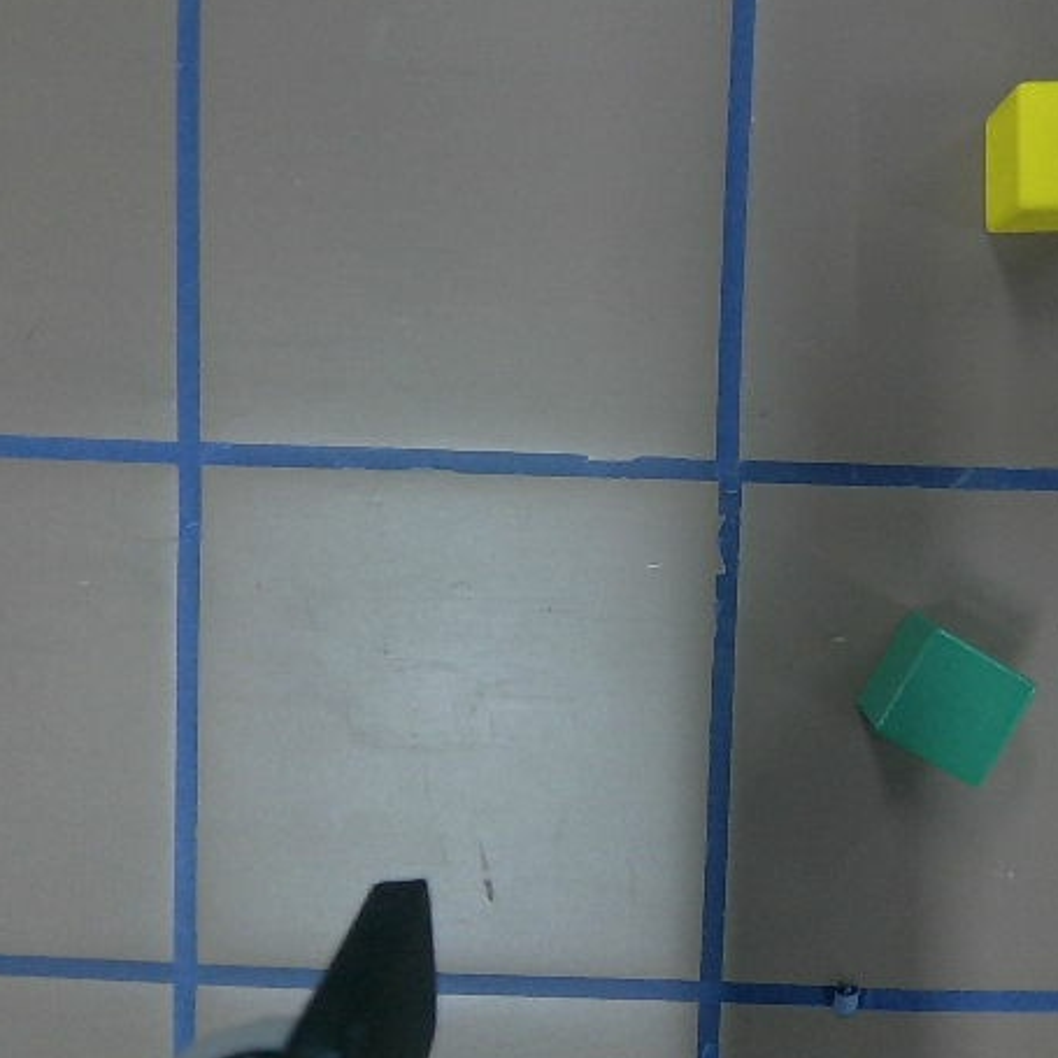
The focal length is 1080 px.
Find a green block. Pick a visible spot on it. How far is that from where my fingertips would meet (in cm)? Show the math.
Where the fingertips would meet: at (752, 897), depth ~ 16.0 cm
Green block: at (938, 698), depth ~ 43.1 cm
Forward = object depth - fingertip depth = 43.1 - 16.0 = 27.1 cm
Right of the fingertips ~ 9.5 cm
Down from the fingertips ~ 1.8 cm
Distance = sqrt(forward**2 + right**2 + down**2) = sqrt(27.1**2 + 9.5**2 + 1.8**2) = 28.8 cm
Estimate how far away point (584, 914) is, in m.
0.489
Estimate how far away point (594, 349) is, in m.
0.472
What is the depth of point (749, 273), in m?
0.470
